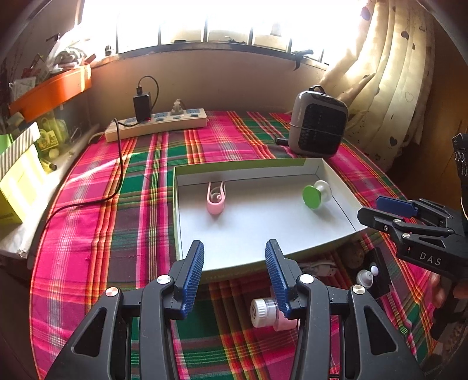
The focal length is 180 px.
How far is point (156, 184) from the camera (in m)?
0.249
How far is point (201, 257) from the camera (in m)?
0.109
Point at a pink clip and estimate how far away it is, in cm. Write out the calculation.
Location: (216, 194)
Endpoints: (206, 198), (225, 198)
Span in the image = 225 − 206 = 19 px
Actual span ≈ 2.3 cm
Distance from the camera = focal length × actual span / span in the image = 180 × 2.3 / 19 = 21.8 cm
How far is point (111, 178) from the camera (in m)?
0.250
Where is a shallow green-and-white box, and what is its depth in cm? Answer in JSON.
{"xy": [265, 207], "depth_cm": 23.5}
